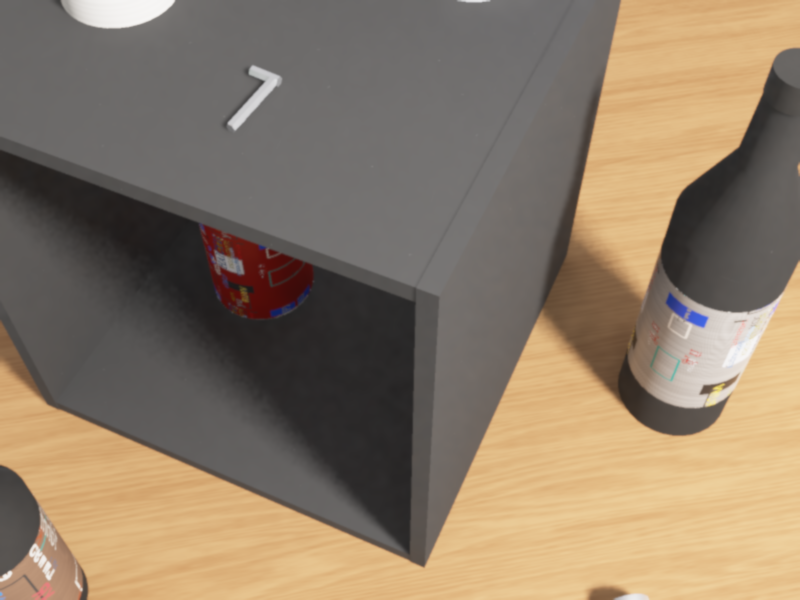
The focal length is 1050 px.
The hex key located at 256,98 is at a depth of 486 mm.
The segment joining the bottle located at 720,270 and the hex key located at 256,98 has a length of 271 mm.
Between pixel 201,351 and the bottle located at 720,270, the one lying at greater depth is pixel 201,351.
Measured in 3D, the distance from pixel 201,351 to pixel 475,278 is 323 mm.
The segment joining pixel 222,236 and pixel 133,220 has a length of 90 mm.
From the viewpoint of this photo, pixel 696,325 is 620 mm away.
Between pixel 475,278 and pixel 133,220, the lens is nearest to pixel 475,278.
